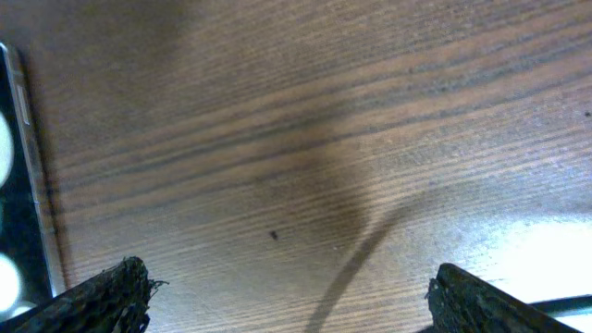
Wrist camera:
the phone in-plane end effector correction ... 14 centimetres left, 5 centimetres down
the phone along-axis offset from the fingertips ... 5 centimetres
